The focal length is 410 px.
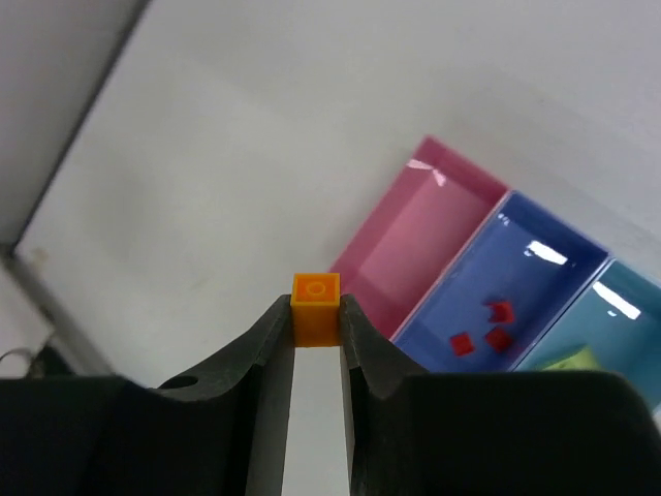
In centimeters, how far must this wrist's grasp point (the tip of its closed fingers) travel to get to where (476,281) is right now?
23.5

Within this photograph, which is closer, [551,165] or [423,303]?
[423,303]

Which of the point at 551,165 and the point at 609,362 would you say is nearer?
the point at 609,362

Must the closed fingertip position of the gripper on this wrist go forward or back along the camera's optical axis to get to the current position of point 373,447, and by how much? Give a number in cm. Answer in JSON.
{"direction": "back", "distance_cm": 9.9}

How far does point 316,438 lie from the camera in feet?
1.295

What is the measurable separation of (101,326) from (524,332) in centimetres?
47.8

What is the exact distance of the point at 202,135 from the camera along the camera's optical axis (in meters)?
0.466

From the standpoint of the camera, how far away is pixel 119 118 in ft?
1.694

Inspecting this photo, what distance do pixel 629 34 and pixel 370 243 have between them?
10.36 inches

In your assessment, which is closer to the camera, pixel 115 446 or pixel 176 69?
pixel 115 446

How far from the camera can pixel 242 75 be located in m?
0.451

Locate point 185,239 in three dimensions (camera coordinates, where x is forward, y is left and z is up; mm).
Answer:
(466, 168, 13)

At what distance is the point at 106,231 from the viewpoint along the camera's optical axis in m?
0.512

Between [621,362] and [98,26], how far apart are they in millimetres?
714

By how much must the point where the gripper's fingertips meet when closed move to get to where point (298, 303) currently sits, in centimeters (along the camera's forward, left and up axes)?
(-1.6, 0.6, 0.2)

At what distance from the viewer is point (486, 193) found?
340mm

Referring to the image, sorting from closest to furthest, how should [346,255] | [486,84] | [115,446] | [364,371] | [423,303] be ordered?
[115,446]
[364,371]
[423,303]
[346,255]
[486,84]

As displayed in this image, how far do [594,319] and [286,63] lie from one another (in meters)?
0.376

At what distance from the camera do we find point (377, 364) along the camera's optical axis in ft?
0.271

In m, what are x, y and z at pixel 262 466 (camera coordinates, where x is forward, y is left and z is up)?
(0.073, 0.013, -0.039)

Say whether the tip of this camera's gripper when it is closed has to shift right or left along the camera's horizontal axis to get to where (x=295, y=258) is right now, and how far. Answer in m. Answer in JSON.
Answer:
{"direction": "left", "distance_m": 0.032}

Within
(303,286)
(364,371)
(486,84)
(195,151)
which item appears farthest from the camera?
(195,151)

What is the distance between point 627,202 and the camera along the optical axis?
0.313 meters

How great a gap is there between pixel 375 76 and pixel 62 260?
0.464 metres

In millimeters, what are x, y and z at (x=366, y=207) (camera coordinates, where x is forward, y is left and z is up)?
(391, -32, 42)

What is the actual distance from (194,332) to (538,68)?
425 millimetres

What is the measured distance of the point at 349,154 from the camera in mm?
400
